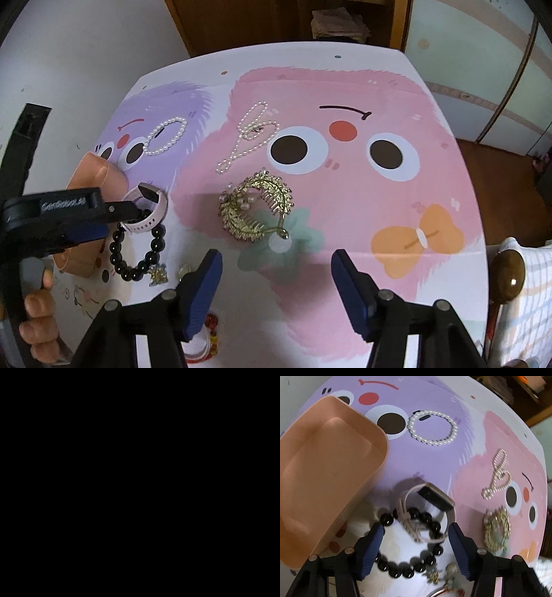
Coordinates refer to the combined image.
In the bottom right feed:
### Along the viewing direction, how far away is the pink-strapped watch at (431, 511)?
~16.1cm

### Which one's further back, the worktop at (436, 449) or the peach tray at (314, 484)?
the worktop

### Between the peach tray at (314, 484) and pixel (501, 466), how far is it?
~29.9cm

### Find the distance between pixel (417, 447) and the worktop at (436, 449).
~2.7cm

### ok so pixel (509, 454) and pixel (382, 382), which one is further away from the camera in this shot
pixel (509, 454)

